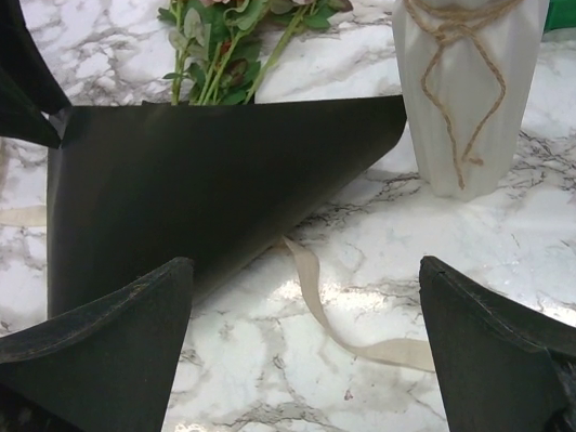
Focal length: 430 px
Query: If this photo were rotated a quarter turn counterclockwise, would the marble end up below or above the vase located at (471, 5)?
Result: above
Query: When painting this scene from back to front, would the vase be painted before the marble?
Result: no
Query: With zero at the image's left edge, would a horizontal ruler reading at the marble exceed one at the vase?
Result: yes
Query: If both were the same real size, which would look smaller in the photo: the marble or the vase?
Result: the marble
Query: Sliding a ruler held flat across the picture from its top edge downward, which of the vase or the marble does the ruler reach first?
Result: the vase
